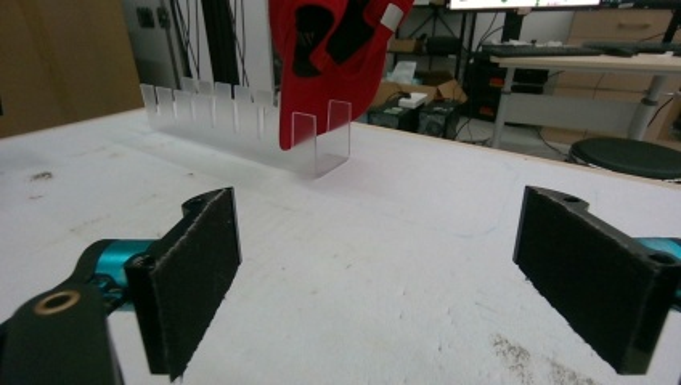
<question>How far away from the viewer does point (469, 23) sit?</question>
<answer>Roughly 290.0 cm</answer>
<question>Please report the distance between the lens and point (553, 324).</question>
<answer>Roughly 19.6 cm</answer>
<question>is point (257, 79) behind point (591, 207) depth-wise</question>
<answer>Yep</answer>
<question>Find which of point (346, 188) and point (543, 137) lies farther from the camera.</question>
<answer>Point (543, 137)</answer>
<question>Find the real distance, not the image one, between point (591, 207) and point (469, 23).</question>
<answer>Roughly 307.9 cm</answer>
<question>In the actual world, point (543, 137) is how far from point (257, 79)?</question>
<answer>Roughly 208.0 cm</answer>
